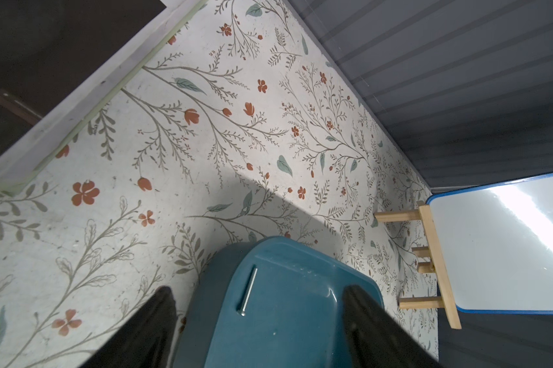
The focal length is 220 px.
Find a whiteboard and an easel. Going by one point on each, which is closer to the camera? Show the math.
Whiteboard: at (501, 225), depth ≈ 33.4 cm
Easel: at (436, 265), depth ≈ 36.7 cm
Depths: 33.4 < 36.7
Closer: whiteboard
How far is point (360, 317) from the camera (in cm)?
7.8
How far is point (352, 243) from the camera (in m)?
0.357
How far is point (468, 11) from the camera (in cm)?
30.5
